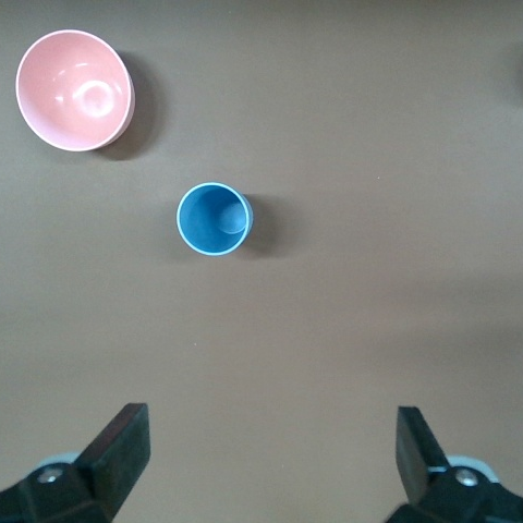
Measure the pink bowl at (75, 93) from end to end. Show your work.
Actual span ≈ 13.1 cm
Edge pixels: (20, 108), (127, 72)
Span in the image = √((127 - 20)² + (108 - 72)²) = 113 px
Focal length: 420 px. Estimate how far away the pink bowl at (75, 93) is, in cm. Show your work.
Depth = focal length · actual span / span in the image = 420 · 13.1 / 113 = 48.7 cm
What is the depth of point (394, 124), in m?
0.539
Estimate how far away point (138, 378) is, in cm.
59.8
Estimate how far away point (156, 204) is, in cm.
56.0
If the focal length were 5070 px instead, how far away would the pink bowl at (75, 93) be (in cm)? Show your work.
Depth = focal length · actual span / span in the image = 5070 · 13.1 / 113 = 587.8 cm
